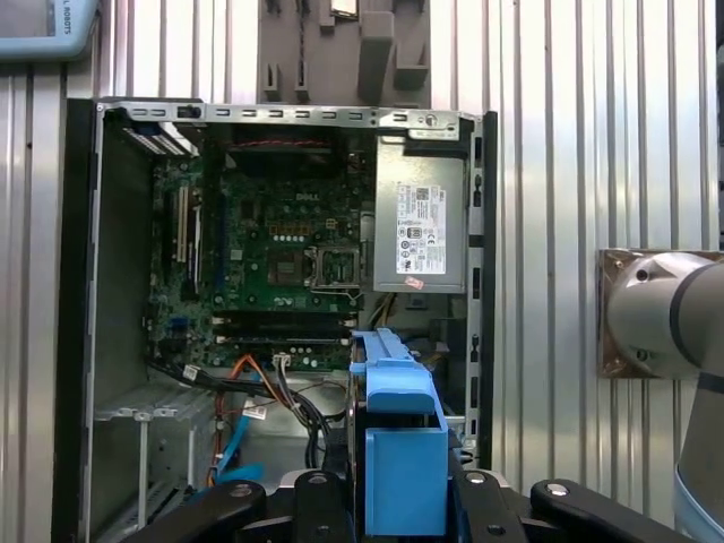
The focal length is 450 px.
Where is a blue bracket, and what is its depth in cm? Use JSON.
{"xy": [405, 458], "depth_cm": 11.4}
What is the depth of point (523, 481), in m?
0.548
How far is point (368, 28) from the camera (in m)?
0.406
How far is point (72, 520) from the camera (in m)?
0.358
